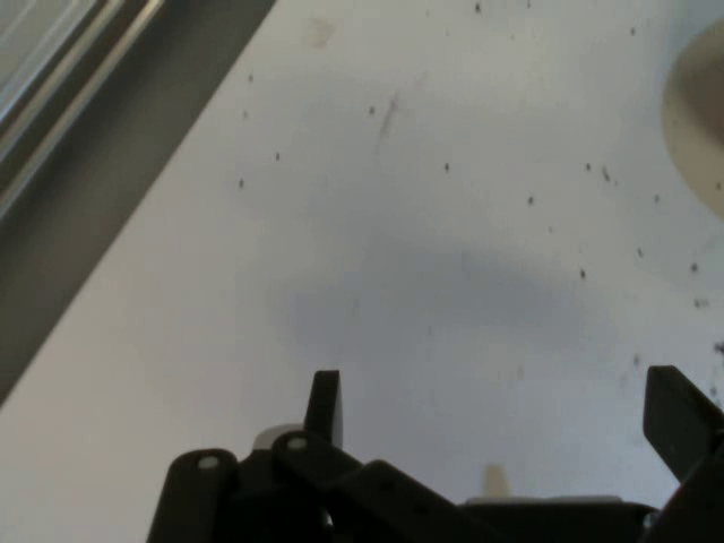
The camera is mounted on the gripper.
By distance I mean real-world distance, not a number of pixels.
The Euclidean distance from the spot at pixel (11, 412) to the spot at pixel (451, 467) measures 23.1 cm.
Seen from the camera, the spot at pixel (634, 111) lies at a depth of 37.3 cm.
Measured in 3D, the distance from the spot at pixel (571, 181) to the spot at pixel (342, 356) is 15.2 cm.
By my estimate, the spot at pixel (571, 181) is 36.3 cm from the camera.
The spot at pixel (208, 253) is at a depth of 38.2 cm.
The z-distance from the camera to the spot at pixel (451, 467) is 31.9 cm.
The camera depth at the spot at pixel (11, 412) is 36.4 cm.
The spot at pixel (342, 356) lies at roughly 34.7 cm from the camera.
